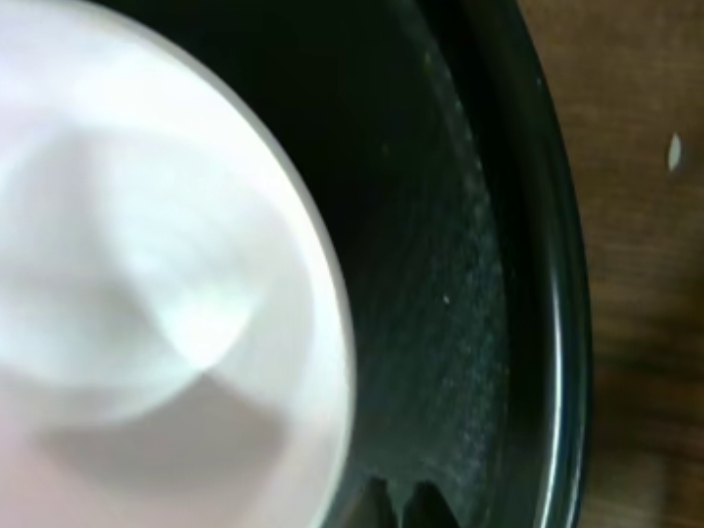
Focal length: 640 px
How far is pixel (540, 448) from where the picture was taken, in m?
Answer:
It's roughly 0.129 meters from the lens.
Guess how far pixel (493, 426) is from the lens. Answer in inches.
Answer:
Pixel (493, 426) sits about 5.6 inches away.
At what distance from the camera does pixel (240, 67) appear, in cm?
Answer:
Its depth is about 14.9 centimeters.
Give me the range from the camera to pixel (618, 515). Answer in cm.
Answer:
I'd say 13.8 centimeters.
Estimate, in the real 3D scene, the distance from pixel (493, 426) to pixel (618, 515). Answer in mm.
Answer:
About 34 millimeters, straight-line.
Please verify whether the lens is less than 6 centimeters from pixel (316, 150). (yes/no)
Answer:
no
